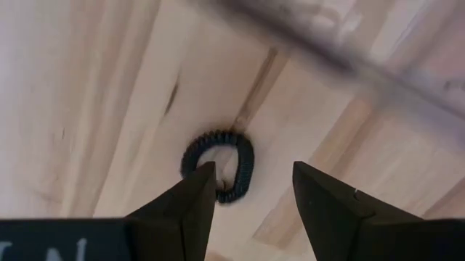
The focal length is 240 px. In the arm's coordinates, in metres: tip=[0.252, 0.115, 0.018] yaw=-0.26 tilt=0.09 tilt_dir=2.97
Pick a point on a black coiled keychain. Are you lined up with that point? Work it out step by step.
Black coiled keychain: pixel (219, 138)
Where the gripper would land: (256, 142)
Offset right in the picture ~ -0.022 m
Offset up in the picture ~ 0.005 m
Picture right, in the arm's axes = (cos(yaw), sin(yaw)) = (cos(-0.26), sin(-0.26)) = (0.966, -0.257)
Picture up, in the arm's axes = (-sin(yaw), cos(yaw)) = (0.257, 0.966)
Move = offset right * picture right + offset up * picture up = -0.022 * (0.966, -0.257) + 0.005 * (0.257, 0.966) = (-0.020, 0.010) m
Target = tip + move = (0.252, 0.115) + (-0.020, 0.010) = (0.232, 0.125) m
Distance to move = sqrt((-0.020)**2 + 0.010**2) = 0.022 m
Lined up (within 0.02 m)? 0.022 >= 0.02, so no
